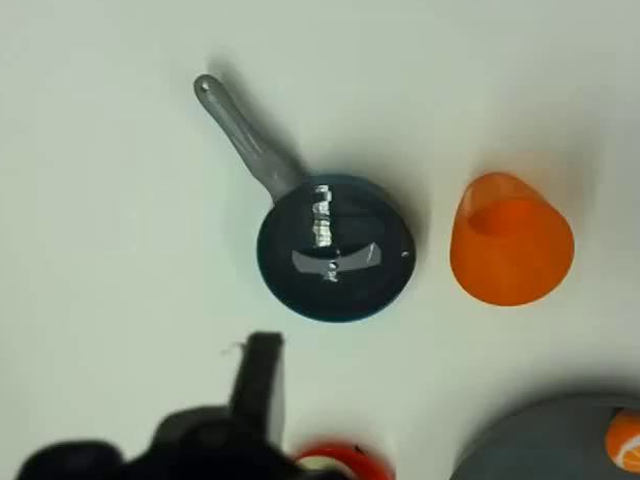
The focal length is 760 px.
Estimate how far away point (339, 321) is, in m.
0.58
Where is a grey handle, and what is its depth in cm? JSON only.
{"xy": [268, 161], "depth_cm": 52.8}
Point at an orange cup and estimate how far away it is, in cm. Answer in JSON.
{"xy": [512, 241], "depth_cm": 55.4}
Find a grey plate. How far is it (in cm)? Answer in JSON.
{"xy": [535, 479], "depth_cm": 67.1}
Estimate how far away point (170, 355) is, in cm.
64.4
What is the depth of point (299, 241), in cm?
54.6
